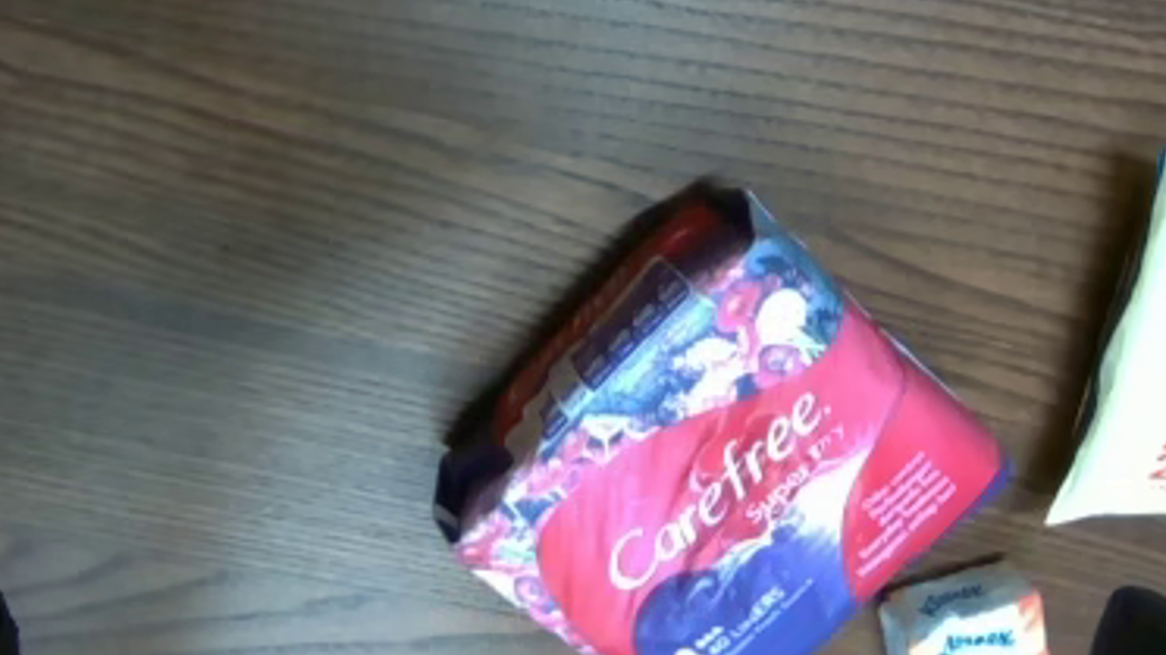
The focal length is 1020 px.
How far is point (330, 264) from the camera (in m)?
0.306
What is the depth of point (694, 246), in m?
0.279
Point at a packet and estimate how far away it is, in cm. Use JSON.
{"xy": [722, 459], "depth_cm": 27.0}
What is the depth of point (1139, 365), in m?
0.323
